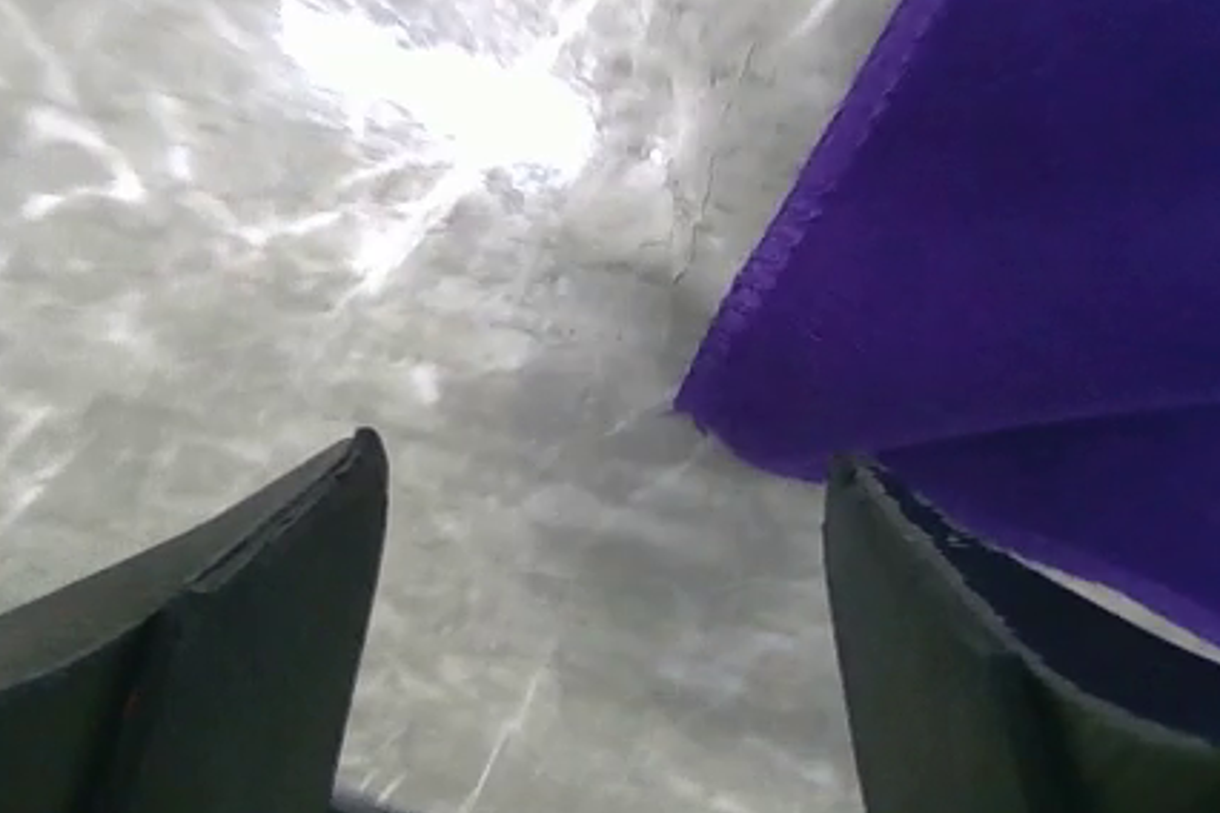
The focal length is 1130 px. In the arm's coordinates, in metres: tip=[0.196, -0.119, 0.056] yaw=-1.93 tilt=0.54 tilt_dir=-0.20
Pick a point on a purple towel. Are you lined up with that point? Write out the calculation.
Purple towel: at (1161, 250)
Going straight down, the gripper lands at: (643, 336)
Error right in the image ≈ 0.083 m
Error up in the image ≈ 0.021 m
Image right, in the arm's axes = (cos(yaw), sin(yaw)) = (cos(-1.93), sin(-1.93)) = (-0.352, -0.936)
Image up, in the arm's axes = (-sin(yaw), cos(yaw)) = (0.936, -0.352)
Move = error right · image right + error up · image up = 0.083 · (-0.352, -0.936) + 0.021 · (0.936, -0.352) = (-0.010, -0.085) m
Goal = tip + move = (0.196, -0.119) + (-0.010, -0.085) = (0.186, -0.204) m
Distance to move = √((-0.010)² + (-0.085)²) = 0.086 m
Lined up (within 0.02 m)? 0.086 ≥ 0.02, so no
